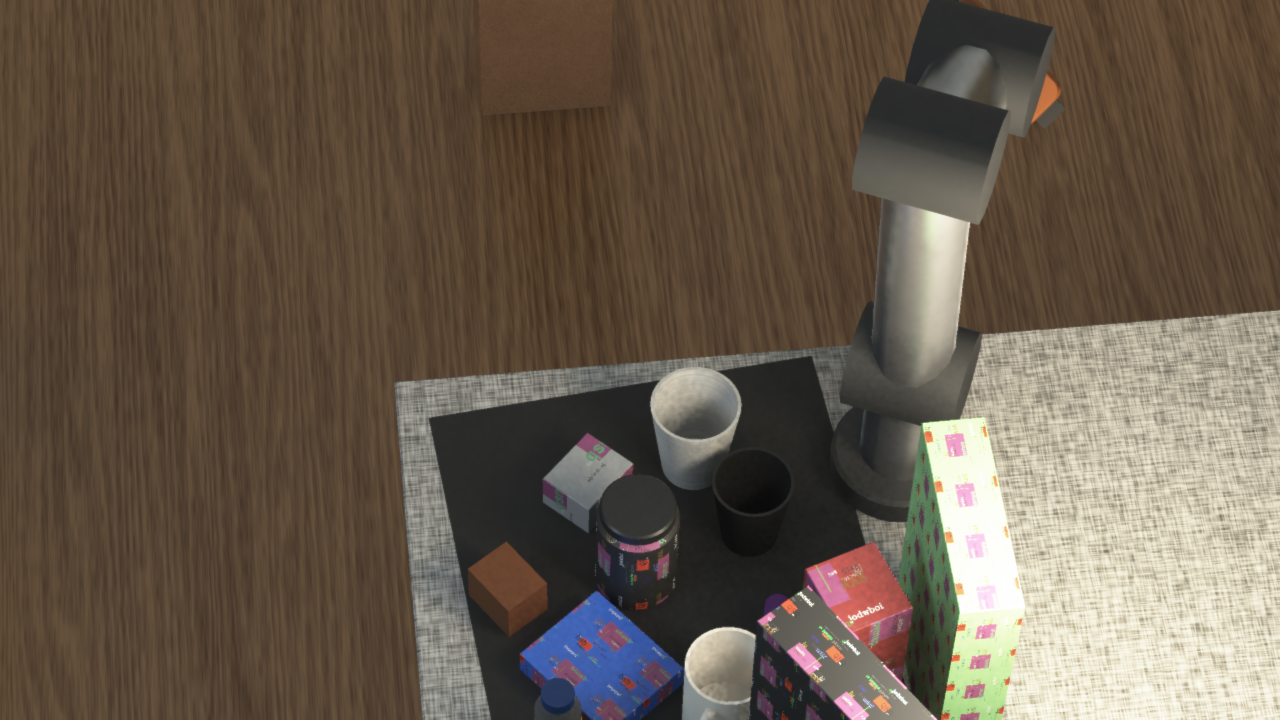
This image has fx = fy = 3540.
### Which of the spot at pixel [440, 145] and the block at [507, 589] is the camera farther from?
The spot at pixel [440, 145]

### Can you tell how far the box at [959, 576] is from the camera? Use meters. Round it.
About 3.0 metres

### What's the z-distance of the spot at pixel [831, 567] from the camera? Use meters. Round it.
About 3.1 metres

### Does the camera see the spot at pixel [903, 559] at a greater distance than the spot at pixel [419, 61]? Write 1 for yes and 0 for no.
0

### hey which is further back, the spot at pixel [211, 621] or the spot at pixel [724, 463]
The spot at pixel [211, 621]

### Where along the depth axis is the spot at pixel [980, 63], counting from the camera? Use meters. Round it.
About 3.0 metres

